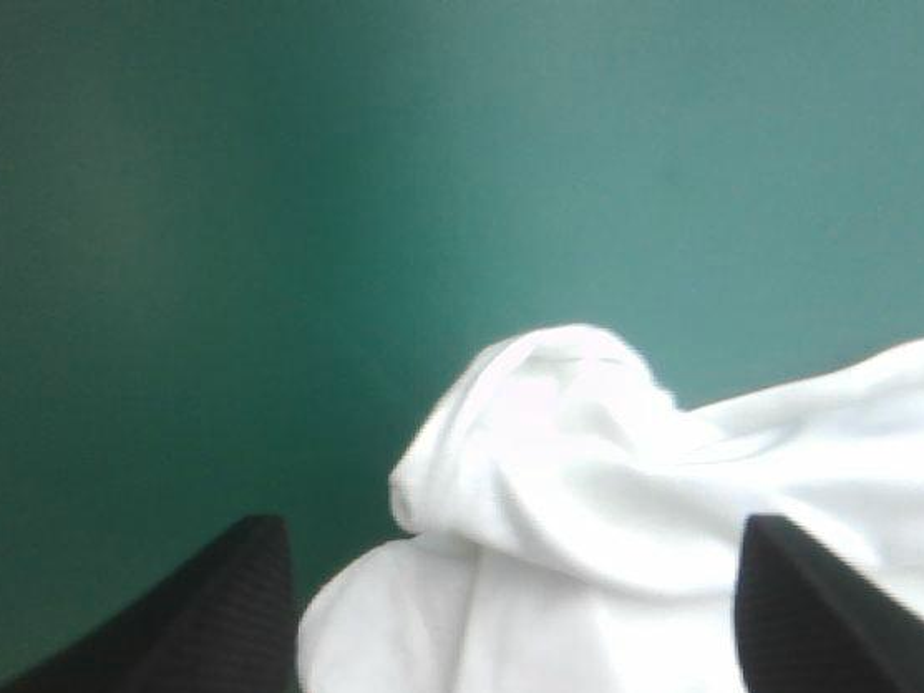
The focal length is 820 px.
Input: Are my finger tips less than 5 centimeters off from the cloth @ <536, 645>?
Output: no
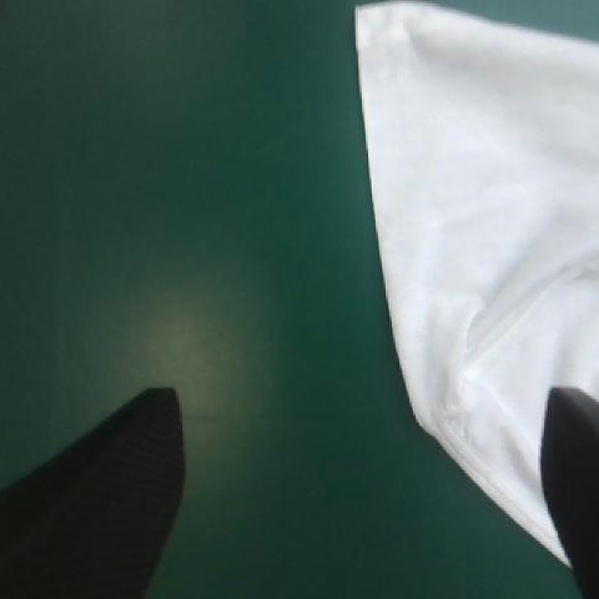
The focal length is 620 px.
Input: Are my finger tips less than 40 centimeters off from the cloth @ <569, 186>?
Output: yes
